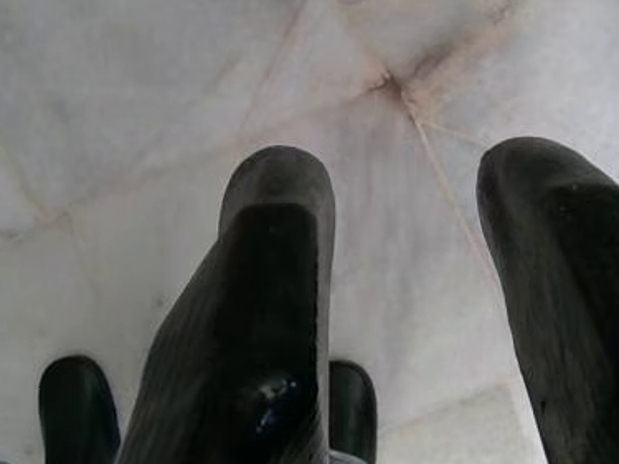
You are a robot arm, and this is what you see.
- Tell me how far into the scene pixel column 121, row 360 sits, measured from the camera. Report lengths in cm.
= 66.9
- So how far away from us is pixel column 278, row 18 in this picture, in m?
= 0.676
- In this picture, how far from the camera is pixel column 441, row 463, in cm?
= 64.4
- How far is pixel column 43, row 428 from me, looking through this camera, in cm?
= 63.8
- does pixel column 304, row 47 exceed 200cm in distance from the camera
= no
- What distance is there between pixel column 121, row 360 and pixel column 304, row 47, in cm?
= 36.4
